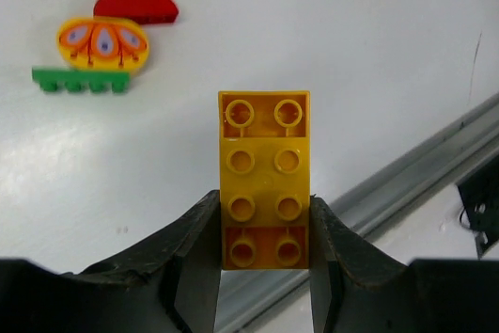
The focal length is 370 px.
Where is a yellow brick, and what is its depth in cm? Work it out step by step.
Pixel: (264, 179)
Endpoints: (264, 91), (264, 269)
Size in the image = 269 − 91 = 178 px
Actual size ≈ 6.4 cm
Depth = focal length × actual size ÷ size in the image = 370 × 6.4 ÷ 178 = 13.3 cm
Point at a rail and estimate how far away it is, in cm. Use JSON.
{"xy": [469, 134], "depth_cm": 50.8}
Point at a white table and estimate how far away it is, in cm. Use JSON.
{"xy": [403, 17], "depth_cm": 43.0}
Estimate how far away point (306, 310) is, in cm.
38.5
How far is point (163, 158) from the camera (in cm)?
32.2
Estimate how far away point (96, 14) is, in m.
0.269
